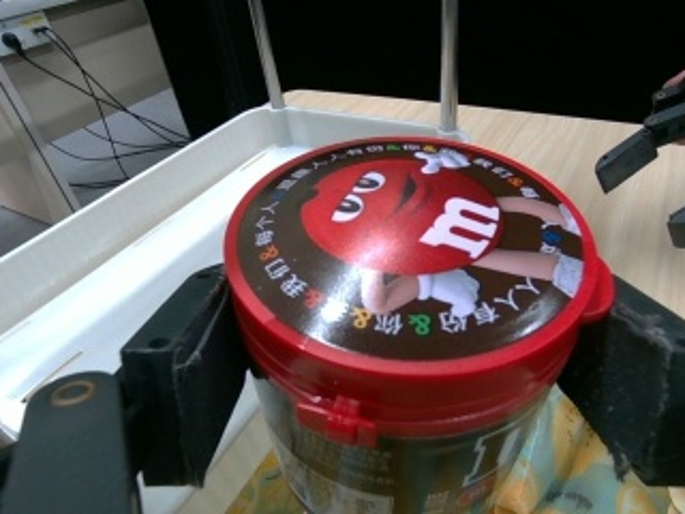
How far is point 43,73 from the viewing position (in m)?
1.44

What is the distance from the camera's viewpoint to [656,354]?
0.07 m

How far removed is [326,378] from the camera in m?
0.07

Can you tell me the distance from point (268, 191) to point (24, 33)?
1658 mm

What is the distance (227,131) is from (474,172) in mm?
352

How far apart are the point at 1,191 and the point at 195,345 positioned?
2.18m

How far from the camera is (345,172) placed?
3.71 inches

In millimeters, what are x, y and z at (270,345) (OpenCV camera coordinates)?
(-11, 13, 69)

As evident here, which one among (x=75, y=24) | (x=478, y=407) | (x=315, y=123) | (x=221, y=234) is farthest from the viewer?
(x=75, y=24)

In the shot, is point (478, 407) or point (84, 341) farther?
point (84, 341)

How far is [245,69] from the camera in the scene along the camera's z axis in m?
1.36

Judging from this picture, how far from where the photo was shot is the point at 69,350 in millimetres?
280

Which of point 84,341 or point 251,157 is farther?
point 251,157

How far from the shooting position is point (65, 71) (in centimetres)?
147.7

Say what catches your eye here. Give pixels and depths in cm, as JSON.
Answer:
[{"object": "red-lidded candy jar", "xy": [409, 290], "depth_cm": 7.0}]

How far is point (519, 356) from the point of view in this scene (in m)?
0.06

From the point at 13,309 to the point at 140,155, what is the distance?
1925 mm

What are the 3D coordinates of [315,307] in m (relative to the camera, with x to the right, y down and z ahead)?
(-0.004, 0.007, 0.069)
